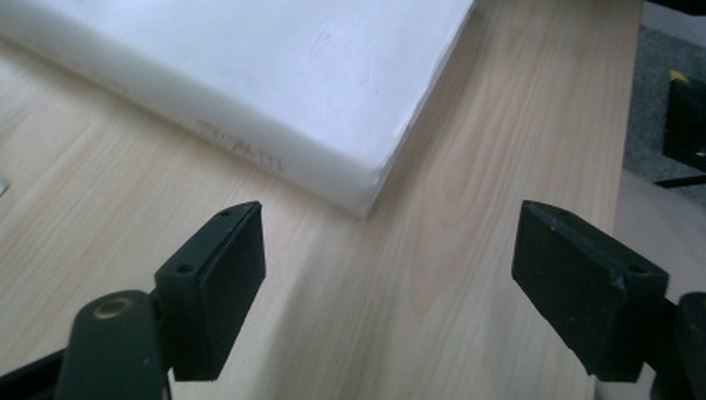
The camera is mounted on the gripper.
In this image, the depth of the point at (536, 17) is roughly 8.3 in.
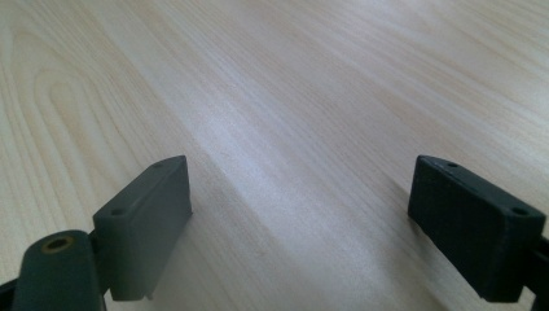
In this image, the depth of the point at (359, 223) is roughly 4.0 in.
